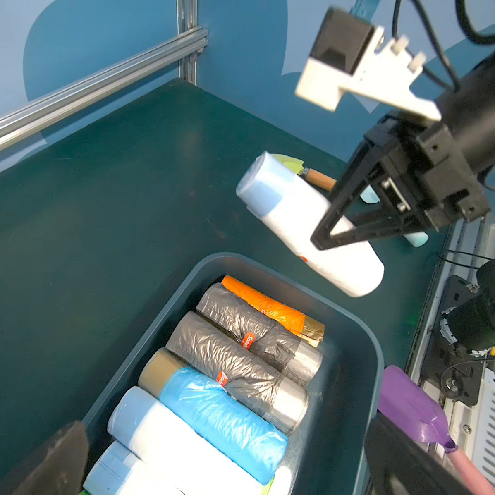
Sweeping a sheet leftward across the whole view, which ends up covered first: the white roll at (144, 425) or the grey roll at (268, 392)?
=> the grey roll
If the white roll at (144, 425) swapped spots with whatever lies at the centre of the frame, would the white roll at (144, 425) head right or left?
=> right
